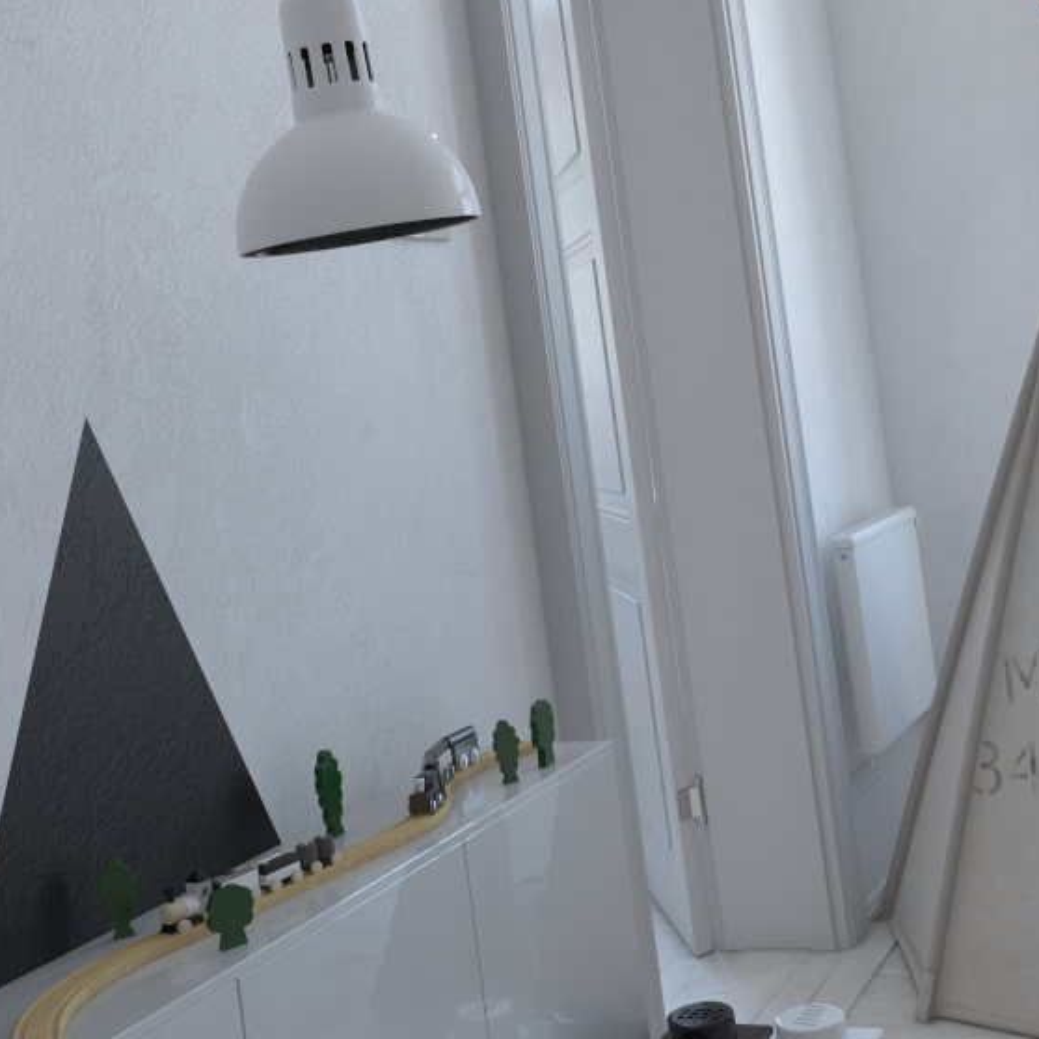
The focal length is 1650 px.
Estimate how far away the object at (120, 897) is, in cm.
130.6
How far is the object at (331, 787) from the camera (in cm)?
154.3
